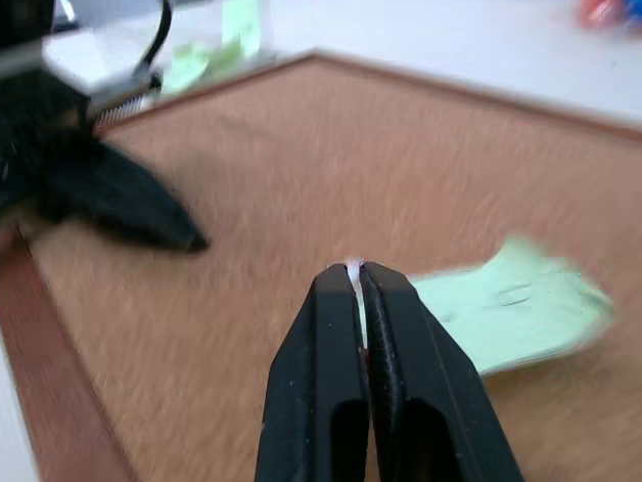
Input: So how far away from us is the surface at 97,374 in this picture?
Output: Roughly 12.1 centimeters.
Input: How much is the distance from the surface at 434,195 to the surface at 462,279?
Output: Roughly 6.0 centimeters.
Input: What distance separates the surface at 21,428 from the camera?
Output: Roughly 11.8 centimeters.
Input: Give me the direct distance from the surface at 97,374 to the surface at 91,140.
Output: Roughly 10.6 centimeters.
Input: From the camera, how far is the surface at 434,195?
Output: Roughly 18.3 centimeters.
